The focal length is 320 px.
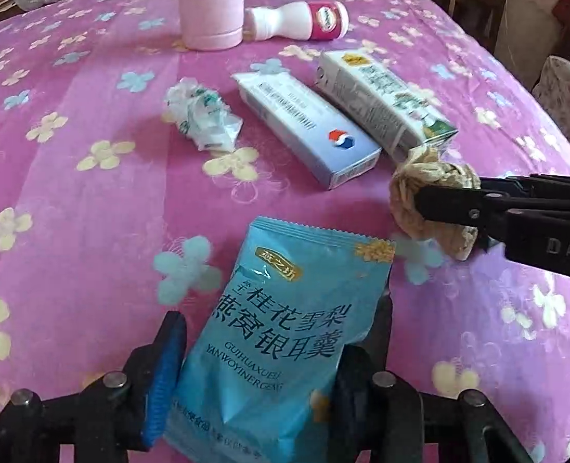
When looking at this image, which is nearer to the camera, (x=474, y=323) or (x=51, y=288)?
(x=51, y=288)

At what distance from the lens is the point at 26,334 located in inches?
4.78

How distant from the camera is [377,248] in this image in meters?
0.13

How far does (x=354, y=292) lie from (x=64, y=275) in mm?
149

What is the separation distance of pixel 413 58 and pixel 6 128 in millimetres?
467

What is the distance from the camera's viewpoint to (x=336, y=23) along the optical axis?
0.30 m

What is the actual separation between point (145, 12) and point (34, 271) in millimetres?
415

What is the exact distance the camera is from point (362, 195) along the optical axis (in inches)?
7.87

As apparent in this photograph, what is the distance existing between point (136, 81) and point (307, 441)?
297mm

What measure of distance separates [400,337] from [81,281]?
0.17 meters

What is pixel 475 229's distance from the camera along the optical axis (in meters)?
0.15

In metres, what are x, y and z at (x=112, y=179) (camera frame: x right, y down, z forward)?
(-0.111, -0.035, 0.183)

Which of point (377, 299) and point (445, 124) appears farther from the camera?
point (445, 124)

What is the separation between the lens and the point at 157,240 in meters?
0.16

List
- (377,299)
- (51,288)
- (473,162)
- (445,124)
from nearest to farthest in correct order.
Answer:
1. (377,299)
2. (51,288)
3. (445,124)
4. (473,162)

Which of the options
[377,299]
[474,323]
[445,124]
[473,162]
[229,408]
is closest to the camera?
[229,408]

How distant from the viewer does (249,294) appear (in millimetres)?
113

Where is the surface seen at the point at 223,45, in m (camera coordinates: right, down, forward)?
(-0.057, -0.191, 0.283)

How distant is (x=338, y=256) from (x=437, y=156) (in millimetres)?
101

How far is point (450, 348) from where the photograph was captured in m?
0.15

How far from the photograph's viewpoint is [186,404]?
83mm

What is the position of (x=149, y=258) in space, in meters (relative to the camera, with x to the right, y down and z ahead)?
(-0.071, 0.014, 0.158)

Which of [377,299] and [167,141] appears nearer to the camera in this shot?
[377,299]
